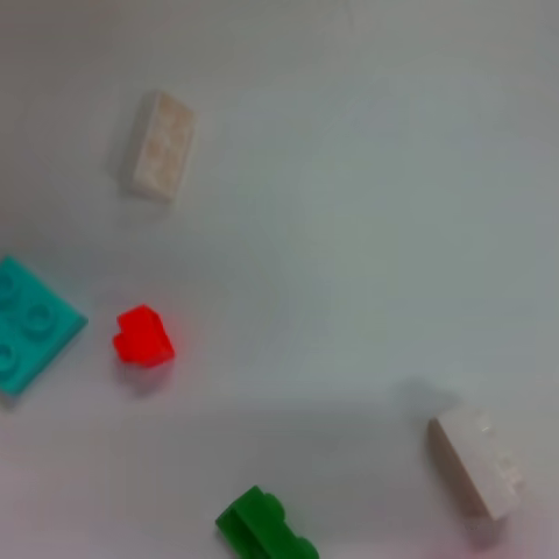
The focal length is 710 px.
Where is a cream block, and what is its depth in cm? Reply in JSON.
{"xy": [162, 147], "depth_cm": 22.7}
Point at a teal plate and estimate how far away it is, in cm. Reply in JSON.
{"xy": [12, 323], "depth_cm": 21.8}
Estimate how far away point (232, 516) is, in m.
0.20
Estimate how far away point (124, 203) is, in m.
0.23
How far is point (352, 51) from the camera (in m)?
0.24
